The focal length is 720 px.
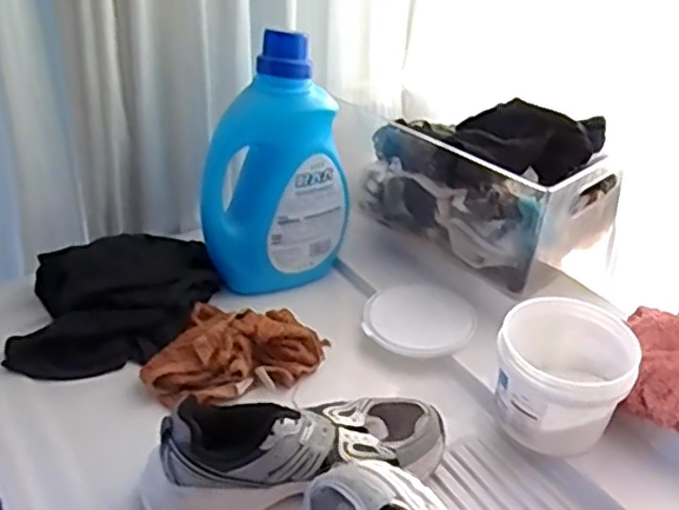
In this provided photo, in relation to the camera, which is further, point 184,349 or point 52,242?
point 52,242

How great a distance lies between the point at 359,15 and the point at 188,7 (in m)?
0.24

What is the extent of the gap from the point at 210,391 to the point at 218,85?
350mm

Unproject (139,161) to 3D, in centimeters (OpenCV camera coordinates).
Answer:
(-21.6, -9.9, 82.7)

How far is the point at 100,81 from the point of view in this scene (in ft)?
2.51

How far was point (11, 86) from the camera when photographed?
2.393ft

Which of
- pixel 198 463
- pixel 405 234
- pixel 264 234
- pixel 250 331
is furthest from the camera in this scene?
pixel 405 234

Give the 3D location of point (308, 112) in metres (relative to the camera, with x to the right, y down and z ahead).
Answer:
(-0.027, -0.142, 0.751)

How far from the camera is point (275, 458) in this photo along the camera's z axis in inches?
21.57

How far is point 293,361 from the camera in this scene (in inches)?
28.42

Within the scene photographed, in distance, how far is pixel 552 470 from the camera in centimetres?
65.3

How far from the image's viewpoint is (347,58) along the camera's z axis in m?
0.93

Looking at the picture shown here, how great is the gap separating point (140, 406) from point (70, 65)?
1.114 ft

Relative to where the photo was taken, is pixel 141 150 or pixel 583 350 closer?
pixel 583 350

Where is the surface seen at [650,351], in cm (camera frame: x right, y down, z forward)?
(29.0, 9.0, 64.1)

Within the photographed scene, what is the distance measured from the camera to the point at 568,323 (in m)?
0.69

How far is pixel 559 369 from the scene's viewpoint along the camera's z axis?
27.21 inches

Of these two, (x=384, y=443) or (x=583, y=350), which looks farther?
(x=583, y=350)

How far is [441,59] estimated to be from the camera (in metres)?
0.95

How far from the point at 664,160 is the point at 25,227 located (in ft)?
2.74

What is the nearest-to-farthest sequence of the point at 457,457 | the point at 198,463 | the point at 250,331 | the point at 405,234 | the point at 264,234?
the point at 198,463 < the point at 457,457 < the point at 250,331 < the point at 264,234 < the point at 405,234

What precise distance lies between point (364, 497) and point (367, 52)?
645 mm

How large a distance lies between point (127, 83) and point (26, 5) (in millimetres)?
123
